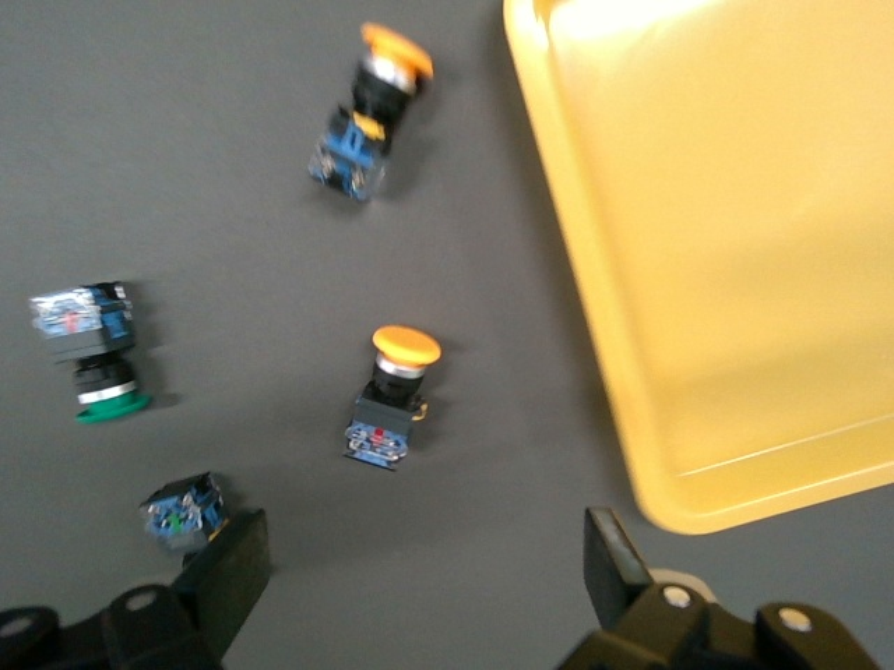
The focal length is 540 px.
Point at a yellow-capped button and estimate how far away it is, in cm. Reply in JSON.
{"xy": [405, 345], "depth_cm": 30.5}
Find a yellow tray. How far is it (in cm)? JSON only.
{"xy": [715, 136], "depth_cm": 29.1}
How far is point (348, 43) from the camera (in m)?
0.28
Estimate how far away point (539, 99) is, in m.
0.26
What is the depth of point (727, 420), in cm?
33.3
